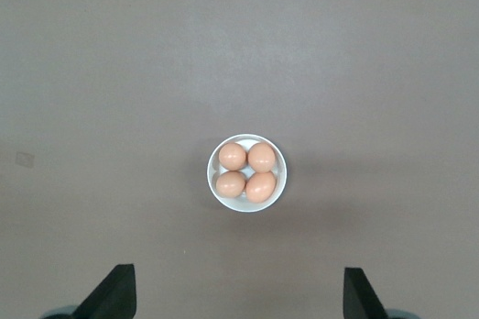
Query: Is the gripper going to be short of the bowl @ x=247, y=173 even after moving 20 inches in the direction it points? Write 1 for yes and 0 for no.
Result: 0
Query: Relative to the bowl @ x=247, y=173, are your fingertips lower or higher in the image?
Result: lower
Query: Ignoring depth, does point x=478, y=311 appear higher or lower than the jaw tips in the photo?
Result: lower
